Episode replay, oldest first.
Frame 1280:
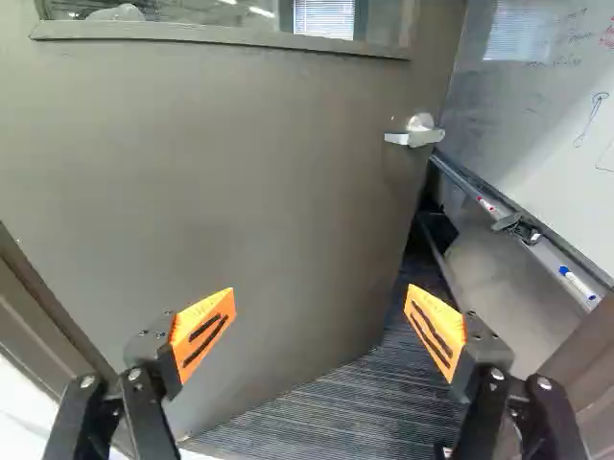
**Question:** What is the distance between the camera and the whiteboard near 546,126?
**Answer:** ~77.4 centimeters

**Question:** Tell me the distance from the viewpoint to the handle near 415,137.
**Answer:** ~52.5 centimeters

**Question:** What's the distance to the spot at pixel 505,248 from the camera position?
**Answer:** ~107.0 centimeters

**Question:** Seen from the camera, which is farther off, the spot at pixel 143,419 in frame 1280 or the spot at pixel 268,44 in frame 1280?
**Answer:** The spot at pixel 268,44 in frame 1280

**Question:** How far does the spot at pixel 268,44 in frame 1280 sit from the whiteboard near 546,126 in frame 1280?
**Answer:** ~97.6 centimeters

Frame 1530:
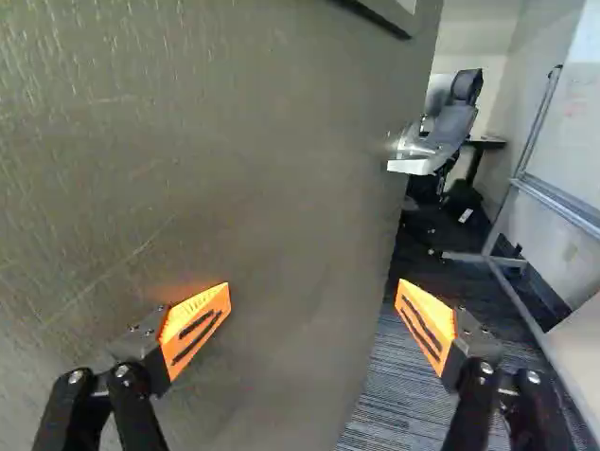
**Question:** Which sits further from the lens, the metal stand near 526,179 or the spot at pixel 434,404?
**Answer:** The metal stand near 526,179

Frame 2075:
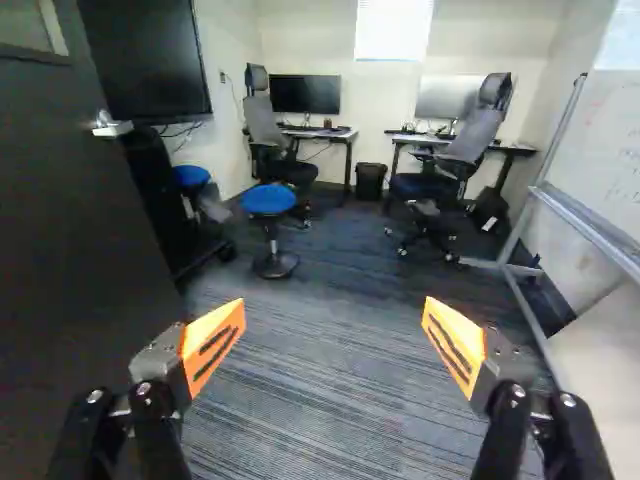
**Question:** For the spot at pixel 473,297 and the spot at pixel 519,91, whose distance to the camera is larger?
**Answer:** The spot at pixel 519,91

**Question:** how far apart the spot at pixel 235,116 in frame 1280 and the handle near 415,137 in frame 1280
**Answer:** ~39.3 centimeters

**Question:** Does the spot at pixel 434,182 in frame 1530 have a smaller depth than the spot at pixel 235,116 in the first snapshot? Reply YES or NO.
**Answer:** NO

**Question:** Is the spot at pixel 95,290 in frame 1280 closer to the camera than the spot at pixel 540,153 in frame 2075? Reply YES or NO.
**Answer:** YES

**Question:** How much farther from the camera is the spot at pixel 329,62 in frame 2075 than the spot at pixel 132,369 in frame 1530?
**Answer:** 246.0 centimeters

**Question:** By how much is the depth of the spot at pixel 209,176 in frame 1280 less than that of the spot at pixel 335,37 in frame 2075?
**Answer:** 199.2 centimeters

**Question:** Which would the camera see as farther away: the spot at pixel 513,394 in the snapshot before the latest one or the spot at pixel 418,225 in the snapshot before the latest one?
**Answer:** The spot at pixel 418,225 in the snapshot before the latest one

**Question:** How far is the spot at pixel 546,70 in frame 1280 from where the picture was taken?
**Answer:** ~77.1 centimeters

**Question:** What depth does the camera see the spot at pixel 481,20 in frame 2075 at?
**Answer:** ~204.0 centimeters

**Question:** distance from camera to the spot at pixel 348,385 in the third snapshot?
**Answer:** ~103.9 centimeters

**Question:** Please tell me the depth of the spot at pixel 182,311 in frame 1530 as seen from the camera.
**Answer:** ~13.7 centimeters

